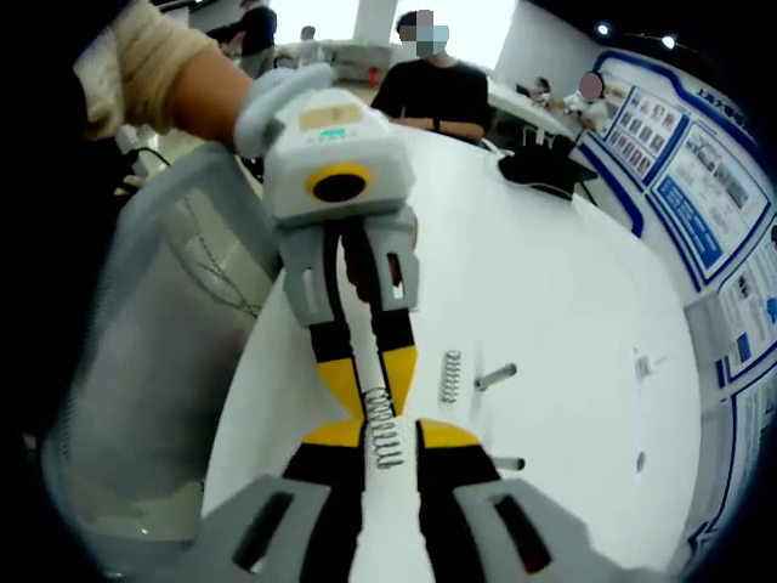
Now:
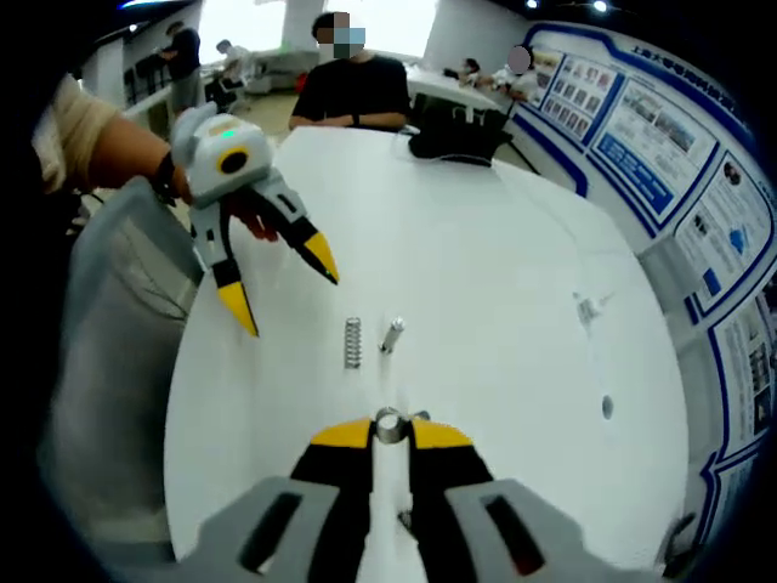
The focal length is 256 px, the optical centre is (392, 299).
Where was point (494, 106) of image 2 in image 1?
[564, 131]
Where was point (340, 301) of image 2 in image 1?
[437, 328]
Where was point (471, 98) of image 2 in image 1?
[542, 120]
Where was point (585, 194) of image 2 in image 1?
[640, 235]
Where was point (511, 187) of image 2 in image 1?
[588, 227]
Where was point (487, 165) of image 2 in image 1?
[568, 199]
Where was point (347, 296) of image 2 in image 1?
[443, 324]
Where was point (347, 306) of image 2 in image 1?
[444, 335]
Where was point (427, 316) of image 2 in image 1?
[518, 357]
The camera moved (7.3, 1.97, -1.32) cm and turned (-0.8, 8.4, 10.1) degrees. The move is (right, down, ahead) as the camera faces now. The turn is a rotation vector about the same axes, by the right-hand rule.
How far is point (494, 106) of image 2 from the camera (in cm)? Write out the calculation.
In image 1: (564, 131)
Lens distortion: too large to triangulate
Estimated depth: about 144.1 cm
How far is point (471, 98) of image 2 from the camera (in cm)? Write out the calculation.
In image 1: (542, 120)
Lens distortion: too large to triangulate
Estimated depth: about 141.3 cm
